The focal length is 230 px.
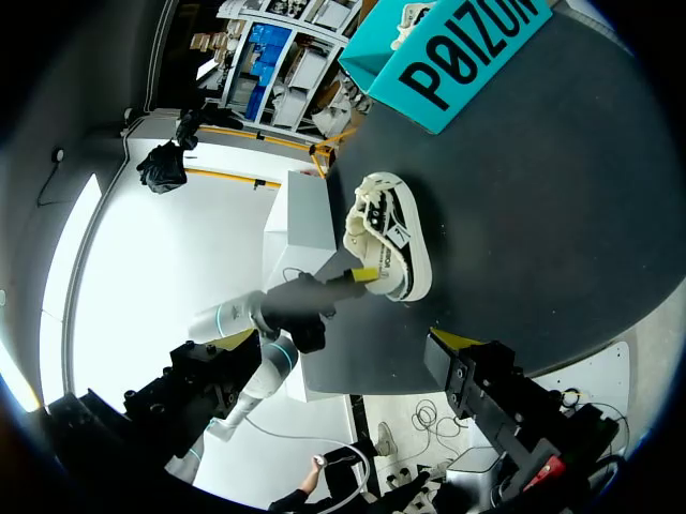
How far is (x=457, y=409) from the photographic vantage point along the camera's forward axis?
0.216 feet

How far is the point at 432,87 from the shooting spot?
9.99 inches

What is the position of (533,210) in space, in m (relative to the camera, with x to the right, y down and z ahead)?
(0.226, -0.052, 0.196)

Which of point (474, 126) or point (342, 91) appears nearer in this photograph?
point (474, 126)

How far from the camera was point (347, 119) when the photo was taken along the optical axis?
7.156 feet

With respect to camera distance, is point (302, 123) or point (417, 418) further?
point (302, 123)

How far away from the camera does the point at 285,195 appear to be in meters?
0.775

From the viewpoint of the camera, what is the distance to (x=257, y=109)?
1908mm

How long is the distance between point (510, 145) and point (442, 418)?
1.348m

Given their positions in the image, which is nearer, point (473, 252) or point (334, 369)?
point (473, 252)

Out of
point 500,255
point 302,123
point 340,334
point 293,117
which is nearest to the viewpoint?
point 500,255

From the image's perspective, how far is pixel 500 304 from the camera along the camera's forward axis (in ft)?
0.750

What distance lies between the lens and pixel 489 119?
0.798 feet

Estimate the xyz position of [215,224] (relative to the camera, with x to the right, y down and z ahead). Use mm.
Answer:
(-1094, -256, 1710)

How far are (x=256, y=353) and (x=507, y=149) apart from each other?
0.354 m

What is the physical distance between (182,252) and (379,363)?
176.0 cm

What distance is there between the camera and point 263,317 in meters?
0.337

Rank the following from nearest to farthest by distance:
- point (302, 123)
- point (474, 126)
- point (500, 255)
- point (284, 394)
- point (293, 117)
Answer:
point (500, 255) < point (474, 126) < point (284, 394) < point (293, 117) < point (302, 123)

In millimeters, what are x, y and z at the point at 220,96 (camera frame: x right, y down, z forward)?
(-1601, -2041, 2077)

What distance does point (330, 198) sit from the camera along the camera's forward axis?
2.335ft

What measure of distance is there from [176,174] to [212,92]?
2067 millimetres

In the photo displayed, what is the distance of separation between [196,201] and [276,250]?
4.337 ft

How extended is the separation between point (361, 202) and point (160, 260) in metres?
1.799
